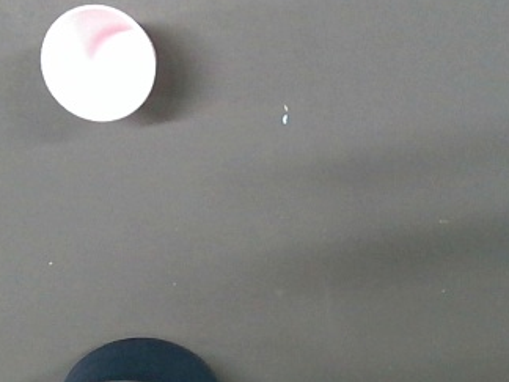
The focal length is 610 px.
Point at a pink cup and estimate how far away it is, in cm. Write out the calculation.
Location: (101, 63)
Edge pixels: (98, 5), (98, 121)
Size in pixels = 121 - 5 = 116 px
True size ≈ 8.0 cm
Depth = focal length * true size / size in pixels = 610 * 8.0 / 116 = 42.1 cm
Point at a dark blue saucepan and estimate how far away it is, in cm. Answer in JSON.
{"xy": [148, 368], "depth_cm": 50.7}
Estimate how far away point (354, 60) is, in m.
0.48
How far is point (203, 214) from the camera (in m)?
0.52
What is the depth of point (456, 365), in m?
0.56
